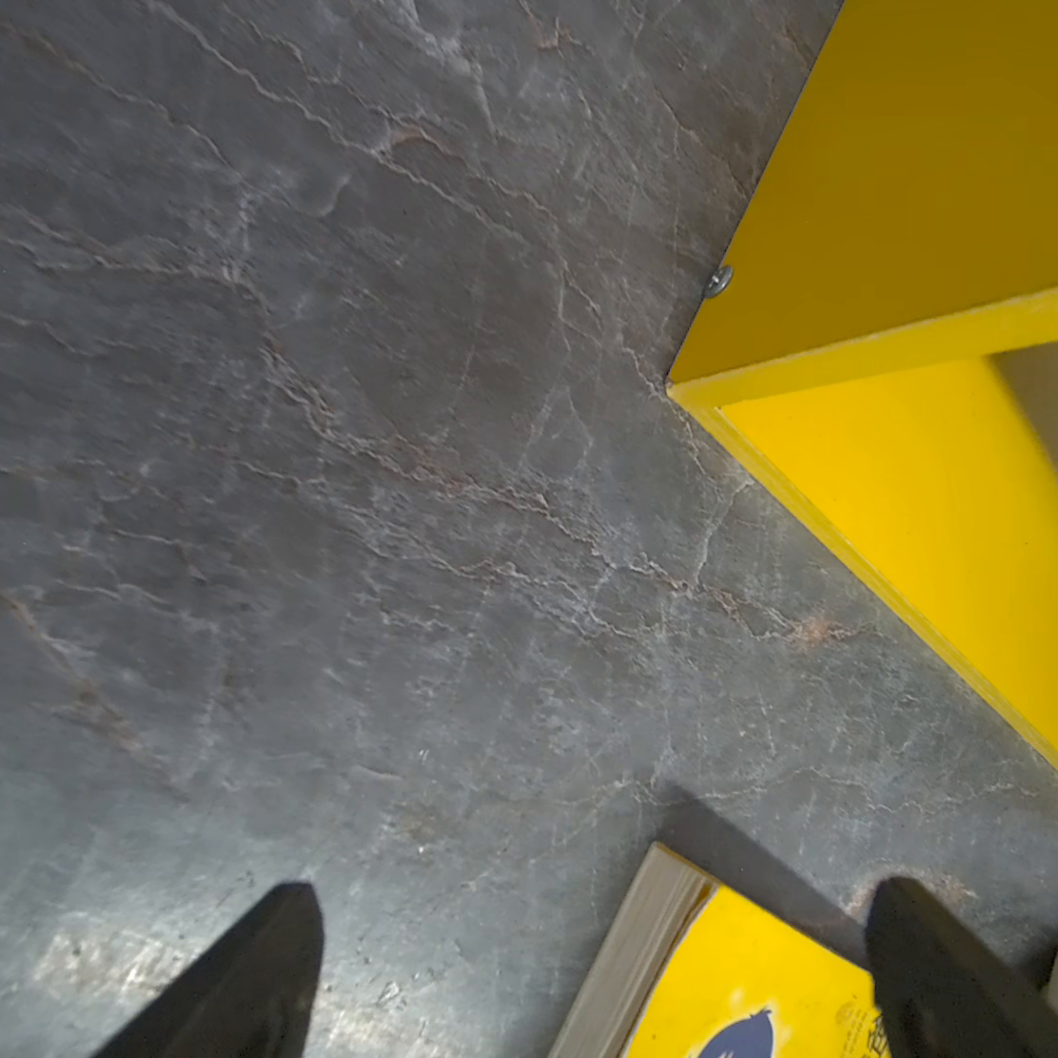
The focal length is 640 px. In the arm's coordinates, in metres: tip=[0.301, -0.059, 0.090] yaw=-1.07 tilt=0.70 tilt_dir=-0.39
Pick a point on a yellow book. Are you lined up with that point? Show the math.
Yellow book: pixel (719, 1034)
Going straight down, the gripper lands at: (399, 759)
Offset right in the image: about 0.093 m
Offset up in the image: about -0.093 m
Image right, in the arm's axes = (cos(yaw), sin(yaw)) = (cos(-1.07), sin(-1.07)) = (0.480, -0.877)
Image up, in the arm's axes = (-sin(yaw), cos(yaw)) = (0.877, 0.480)
Move = offset right * image right + offset up * image up = 0.093 * (0.480, -0.877) + (-0.093) * (0.877, 0.480) = (-0.037, -0.126) m
Target = tip + move = (0.301, -0.059) + (-0.037, -0.126) = (0.264, -0.185) m
Length of the move = sqrt((-0.037)^2 + (-0.126)^2) = 0.131 m
Lined up (within 0.02 m)? 0.131 >= 0.02, so no
